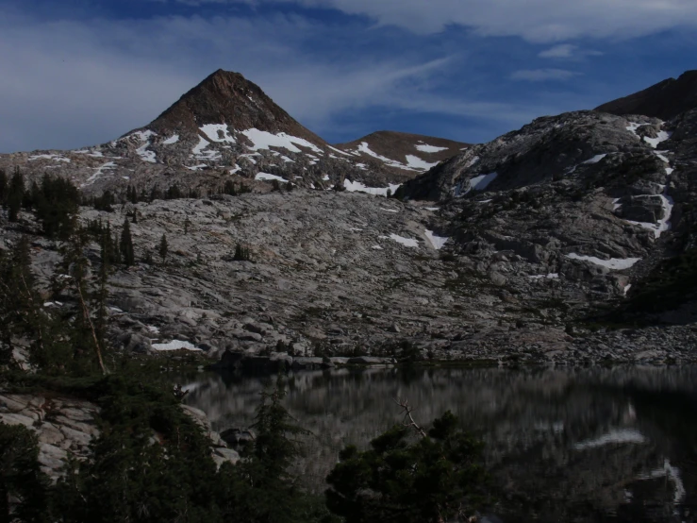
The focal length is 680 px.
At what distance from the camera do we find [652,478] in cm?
3012

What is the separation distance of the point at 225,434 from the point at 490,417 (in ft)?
64.4

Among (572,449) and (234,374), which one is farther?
(234,374)

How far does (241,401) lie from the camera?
178 ft

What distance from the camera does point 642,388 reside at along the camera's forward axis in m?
58.2

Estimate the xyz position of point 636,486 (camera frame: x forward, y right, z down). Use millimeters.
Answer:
(29094, 12250, 9579)

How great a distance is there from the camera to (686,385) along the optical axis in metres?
59.0

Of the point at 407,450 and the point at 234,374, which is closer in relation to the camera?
the point at 407,450

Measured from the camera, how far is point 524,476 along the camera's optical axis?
102ft

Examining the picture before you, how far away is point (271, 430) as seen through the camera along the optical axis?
2286cm

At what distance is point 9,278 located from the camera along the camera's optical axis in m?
33.2

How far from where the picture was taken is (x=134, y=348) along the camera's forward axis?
7950 cm

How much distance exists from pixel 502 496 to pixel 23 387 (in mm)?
18628

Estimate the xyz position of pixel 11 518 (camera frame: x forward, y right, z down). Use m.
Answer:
(14.99, -7.39, 5.64)

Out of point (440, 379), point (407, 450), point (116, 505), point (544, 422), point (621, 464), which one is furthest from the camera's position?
point (440, 379)

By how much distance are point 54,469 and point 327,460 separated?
1874 centimetres

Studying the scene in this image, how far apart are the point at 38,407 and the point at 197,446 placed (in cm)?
475

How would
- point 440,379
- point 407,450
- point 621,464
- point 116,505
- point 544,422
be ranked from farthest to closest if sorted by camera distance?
point 440,379, point 544,422, point 621,464, point 407,450, point 116,505

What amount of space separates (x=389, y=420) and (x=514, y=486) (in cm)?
1608

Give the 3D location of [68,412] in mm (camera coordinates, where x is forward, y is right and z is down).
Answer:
(20344, -8341, 4480)

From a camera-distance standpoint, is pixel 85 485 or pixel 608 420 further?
pixel 608 420

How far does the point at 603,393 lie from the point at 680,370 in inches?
891

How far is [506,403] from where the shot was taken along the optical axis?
51.8 meters
